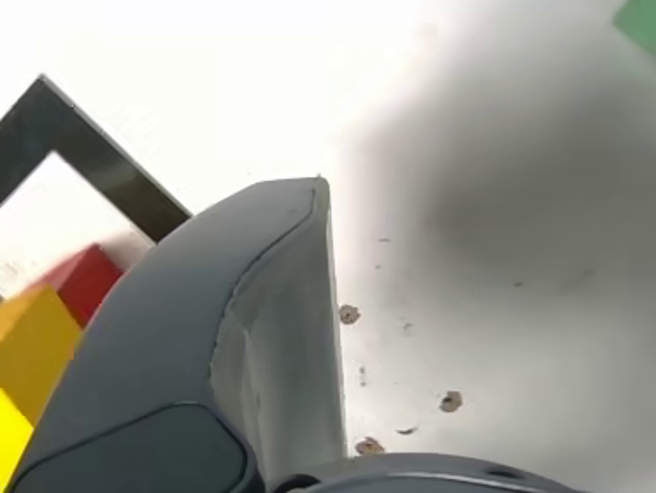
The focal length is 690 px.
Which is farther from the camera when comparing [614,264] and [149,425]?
[614,264]

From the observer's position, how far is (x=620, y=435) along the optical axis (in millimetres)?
266

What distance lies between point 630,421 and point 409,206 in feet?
0.411

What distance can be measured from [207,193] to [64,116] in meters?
0.052

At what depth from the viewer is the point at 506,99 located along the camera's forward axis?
0.208 meters

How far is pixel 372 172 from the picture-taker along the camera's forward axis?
222 mm

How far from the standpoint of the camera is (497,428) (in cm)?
26.7

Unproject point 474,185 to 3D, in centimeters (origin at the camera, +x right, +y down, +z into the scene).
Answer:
(4.7, -2.0, 22.2)

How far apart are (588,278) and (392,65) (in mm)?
100

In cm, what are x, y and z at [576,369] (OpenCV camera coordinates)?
(9.1, 4.5, 25.2)

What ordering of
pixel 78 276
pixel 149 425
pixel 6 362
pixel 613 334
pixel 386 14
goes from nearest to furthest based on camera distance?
pixel 149 425, pixel 6 362, pixel 386 14, pixel 78 276, pixel 613 334

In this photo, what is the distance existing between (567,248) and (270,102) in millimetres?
109

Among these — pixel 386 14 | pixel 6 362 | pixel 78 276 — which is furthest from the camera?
pixel 78 276

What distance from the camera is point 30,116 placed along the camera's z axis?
21.9 centimetres

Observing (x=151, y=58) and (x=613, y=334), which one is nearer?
(x=151, y=58)

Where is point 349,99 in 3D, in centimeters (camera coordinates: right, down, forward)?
(0.7, -4.5, 21.1)

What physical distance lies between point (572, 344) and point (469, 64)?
11.0 centimetres

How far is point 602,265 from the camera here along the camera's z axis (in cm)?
23.2

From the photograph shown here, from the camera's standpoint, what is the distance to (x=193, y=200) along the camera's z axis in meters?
0.230

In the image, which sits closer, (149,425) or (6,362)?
(149,425)

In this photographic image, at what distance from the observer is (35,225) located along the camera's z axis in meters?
0.237

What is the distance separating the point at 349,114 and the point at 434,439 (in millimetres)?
136

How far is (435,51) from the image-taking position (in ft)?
0.666
